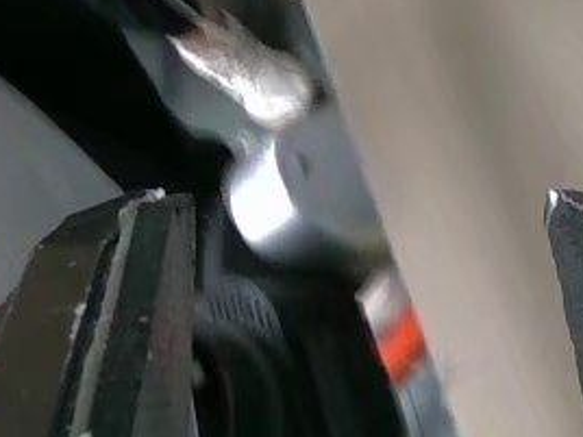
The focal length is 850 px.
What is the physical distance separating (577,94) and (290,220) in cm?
20.1

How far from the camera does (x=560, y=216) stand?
104 mm

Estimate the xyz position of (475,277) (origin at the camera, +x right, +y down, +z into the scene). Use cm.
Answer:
(4.7, 1.5, 22.2)

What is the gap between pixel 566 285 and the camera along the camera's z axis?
107 mm

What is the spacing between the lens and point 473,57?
0.789ft

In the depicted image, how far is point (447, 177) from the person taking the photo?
0.771ft

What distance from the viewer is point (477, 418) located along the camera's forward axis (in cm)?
21.1

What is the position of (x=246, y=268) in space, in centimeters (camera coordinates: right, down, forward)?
(-2.3, 2.5, 43.3)

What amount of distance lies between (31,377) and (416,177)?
185 millimetres

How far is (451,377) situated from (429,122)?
0.234ft

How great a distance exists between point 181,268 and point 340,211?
0.995 ft

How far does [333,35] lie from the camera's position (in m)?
0.273

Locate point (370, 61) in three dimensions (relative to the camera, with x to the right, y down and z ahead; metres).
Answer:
(0.025, -0.049, 0.261)

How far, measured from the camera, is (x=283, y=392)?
32.9cm

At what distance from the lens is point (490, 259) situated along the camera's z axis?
0.221m

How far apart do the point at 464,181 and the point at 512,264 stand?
0.090 ft

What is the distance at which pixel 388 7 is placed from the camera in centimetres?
26.4
